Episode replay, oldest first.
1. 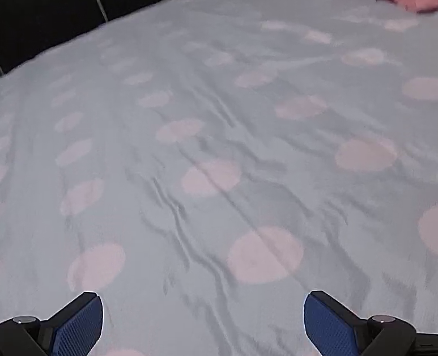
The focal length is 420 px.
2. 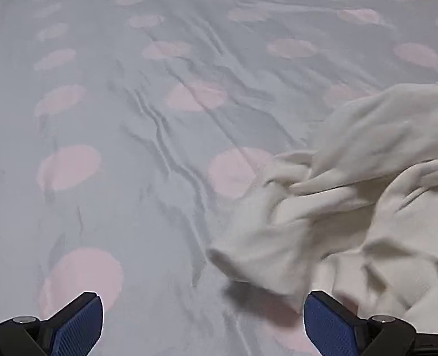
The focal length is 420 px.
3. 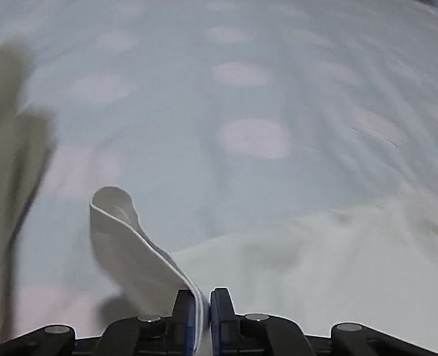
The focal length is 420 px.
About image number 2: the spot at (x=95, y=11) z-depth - 773 mm
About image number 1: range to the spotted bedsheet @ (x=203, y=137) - 586 mm
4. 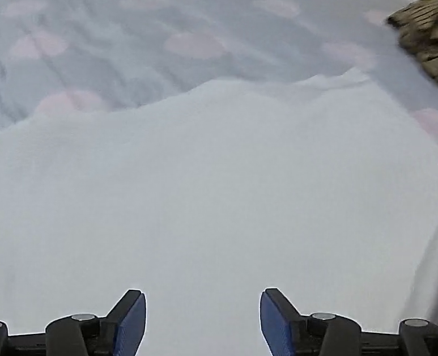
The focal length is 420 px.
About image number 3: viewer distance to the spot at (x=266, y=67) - 563 mm
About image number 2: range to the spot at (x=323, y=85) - 489 mm
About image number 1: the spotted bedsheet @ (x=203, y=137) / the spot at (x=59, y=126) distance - 346 mm
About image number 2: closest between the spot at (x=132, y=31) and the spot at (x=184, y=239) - The spot at (x=184, y=239)
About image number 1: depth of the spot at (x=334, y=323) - 115 mm
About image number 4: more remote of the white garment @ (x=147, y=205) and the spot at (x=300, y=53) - The spot at (x=300, y=53)
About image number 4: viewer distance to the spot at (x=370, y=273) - 265 mm
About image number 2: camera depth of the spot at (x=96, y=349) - 263 mm
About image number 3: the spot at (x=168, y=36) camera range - 595 mm
